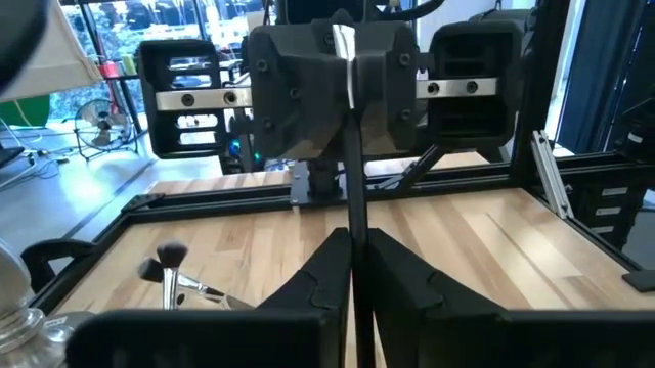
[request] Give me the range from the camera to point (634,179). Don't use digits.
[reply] sixty centimetres
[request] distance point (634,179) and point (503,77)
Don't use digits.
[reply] sixty-five centimetres
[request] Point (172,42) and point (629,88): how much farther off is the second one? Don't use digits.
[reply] two hundred nineteen centimetres
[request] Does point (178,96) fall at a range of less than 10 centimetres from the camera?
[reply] no
